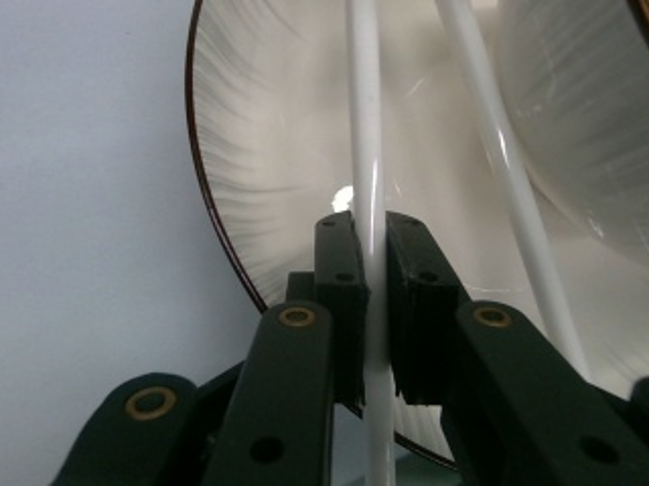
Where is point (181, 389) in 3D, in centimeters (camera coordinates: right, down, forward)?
(-2.0, 2.0, 6.0)

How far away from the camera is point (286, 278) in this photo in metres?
0.091

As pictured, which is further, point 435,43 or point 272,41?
point 435,43

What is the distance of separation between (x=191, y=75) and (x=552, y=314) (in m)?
0.107

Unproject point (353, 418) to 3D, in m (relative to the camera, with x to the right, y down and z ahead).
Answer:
(0.008, 0.046, 0.116)

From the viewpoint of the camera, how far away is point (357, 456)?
4.47 inches

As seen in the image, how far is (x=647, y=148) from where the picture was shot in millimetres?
72

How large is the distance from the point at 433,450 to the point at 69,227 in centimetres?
10.0

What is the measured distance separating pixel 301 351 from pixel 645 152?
65 mm

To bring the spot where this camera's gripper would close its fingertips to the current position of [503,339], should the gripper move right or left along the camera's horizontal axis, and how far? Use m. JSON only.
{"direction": "right", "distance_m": 0.018}

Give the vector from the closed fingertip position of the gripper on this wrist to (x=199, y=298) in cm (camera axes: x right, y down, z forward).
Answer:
(-4.2, 1.3, 0.3)

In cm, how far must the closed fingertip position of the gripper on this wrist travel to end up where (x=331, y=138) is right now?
3.5

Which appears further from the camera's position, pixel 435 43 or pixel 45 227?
pixel 435 43

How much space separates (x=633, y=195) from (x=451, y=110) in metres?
0.067

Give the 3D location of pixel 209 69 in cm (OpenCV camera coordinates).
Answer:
(-2.6, -3.9, 9.9)

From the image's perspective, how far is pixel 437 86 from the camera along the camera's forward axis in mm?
137

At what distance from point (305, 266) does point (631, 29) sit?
0.227 ft

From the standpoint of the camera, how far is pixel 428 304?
0.076 metres

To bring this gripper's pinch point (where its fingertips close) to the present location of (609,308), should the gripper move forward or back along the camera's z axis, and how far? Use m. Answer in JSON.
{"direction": "forward", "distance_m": 0.019}

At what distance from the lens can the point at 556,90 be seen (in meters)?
0.082

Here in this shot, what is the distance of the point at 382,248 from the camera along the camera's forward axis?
9.2 cm

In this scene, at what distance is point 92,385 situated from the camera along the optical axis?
105 millimetres

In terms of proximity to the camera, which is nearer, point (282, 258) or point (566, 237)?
point (282, 258)

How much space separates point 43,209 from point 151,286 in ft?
0.110

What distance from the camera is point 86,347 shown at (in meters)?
0.107

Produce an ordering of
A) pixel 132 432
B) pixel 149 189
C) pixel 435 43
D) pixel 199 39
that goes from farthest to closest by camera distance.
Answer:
pixel 435 43 > pixel 149 189 > pixel 199 39 > pixel 132 432

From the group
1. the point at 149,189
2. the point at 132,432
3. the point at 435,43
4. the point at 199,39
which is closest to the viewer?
the point at 132,432
